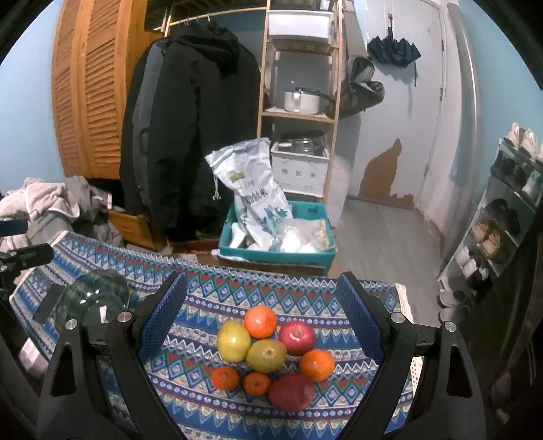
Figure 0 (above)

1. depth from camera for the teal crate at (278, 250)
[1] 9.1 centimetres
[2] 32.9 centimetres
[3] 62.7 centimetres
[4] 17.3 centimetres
3
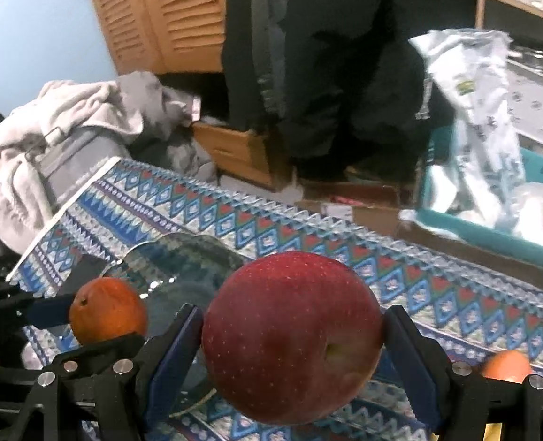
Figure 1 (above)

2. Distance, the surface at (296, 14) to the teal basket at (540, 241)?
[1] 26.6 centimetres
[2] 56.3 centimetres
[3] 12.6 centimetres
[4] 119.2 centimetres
2
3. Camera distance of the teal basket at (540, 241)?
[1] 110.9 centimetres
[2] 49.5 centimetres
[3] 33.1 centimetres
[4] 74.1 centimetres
3
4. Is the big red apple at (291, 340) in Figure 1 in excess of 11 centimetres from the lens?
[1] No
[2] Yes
1
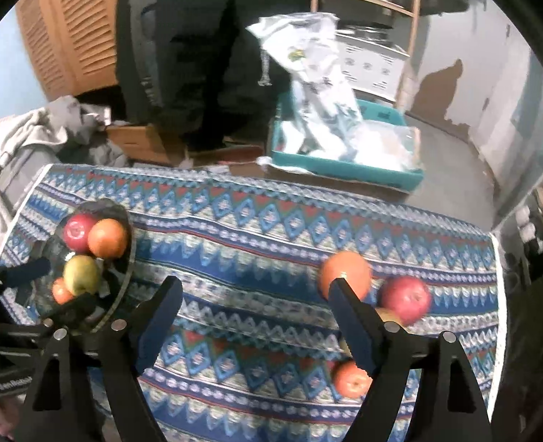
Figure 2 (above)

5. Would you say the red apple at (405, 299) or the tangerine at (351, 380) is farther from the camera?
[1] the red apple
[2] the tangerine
1
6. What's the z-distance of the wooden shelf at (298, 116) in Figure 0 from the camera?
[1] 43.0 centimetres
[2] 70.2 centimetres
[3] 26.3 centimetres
2
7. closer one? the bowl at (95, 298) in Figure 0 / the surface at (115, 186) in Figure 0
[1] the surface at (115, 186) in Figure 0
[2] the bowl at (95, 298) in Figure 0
2
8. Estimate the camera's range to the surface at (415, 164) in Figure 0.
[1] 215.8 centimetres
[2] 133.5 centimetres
2
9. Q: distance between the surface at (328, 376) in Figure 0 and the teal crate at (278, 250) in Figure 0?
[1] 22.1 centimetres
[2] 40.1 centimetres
2
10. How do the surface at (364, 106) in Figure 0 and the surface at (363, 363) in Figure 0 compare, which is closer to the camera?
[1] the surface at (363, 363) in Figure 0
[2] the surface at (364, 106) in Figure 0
1
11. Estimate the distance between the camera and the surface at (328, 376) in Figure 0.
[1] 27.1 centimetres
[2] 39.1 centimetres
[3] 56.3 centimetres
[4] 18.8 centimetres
1
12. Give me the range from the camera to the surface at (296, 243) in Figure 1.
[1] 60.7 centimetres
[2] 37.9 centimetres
2
